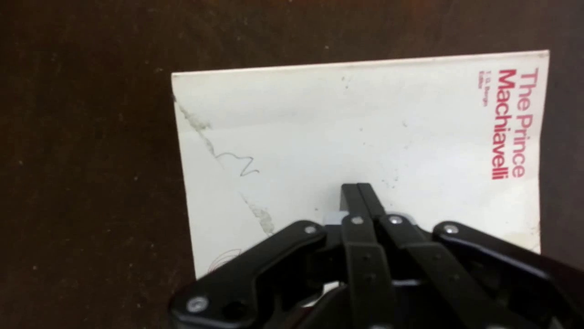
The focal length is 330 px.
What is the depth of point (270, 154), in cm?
17.0
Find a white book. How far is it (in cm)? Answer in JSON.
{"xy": [418, 126], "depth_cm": 17.6}
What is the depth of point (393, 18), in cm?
16.8
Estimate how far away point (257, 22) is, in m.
0.160
